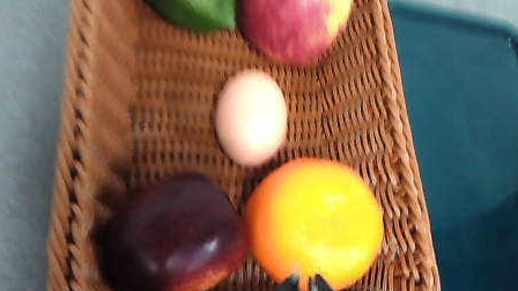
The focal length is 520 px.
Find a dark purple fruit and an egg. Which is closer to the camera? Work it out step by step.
Dark purple fruit: at (172, 239), depth: about 24.0 cm
Egg: at (250, 116), depth: about 30.7 cm
Comparison: 24.0 < 30.7
Closer: dark purple fruit
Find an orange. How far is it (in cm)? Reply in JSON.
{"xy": [313, 222], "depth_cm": 27.0}
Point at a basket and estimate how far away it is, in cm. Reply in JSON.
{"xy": [110, 120], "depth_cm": 28.2}
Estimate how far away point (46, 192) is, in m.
0.295
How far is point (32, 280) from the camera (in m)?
0.276
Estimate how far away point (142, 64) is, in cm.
33.4
